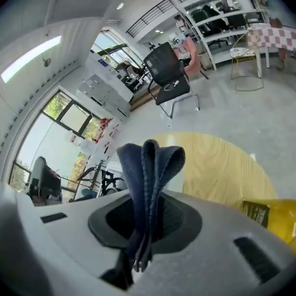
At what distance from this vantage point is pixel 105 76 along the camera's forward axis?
2.804 meters

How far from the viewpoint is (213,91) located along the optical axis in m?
1.048

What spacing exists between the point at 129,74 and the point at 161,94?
2.875m

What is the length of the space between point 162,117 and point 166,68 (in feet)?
2.801

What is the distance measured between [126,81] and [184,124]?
3.338 m

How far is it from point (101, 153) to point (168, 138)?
2625 mm

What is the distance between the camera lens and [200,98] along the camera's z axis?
117.4 centimetres

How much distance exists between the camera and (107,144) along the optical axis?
2.556 meters

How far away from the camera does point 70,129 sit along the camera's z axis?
229.1 centimetres

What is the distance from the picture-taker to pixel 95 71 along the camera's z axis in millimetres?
2486

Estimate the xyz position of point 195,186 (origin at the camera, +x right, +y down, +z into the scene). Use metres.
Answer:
(0.102, 0.083, 0.167)

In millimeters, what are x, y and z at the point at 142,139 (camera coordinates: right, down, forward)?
(-123, -170, 1752)

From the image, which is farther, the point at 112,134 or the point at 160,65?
the point at 112,134

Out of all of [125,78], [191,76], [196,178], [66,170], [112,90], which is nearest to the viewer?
[196,178]

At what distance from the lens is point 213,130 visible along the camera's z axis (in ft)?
2.847

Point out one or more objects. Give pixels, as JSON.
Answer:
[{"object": "yellow bottle", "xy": [284, 222]}]

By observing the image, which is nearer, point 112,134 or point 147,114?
point 147,114

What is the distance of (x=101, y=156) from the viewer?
2467mm
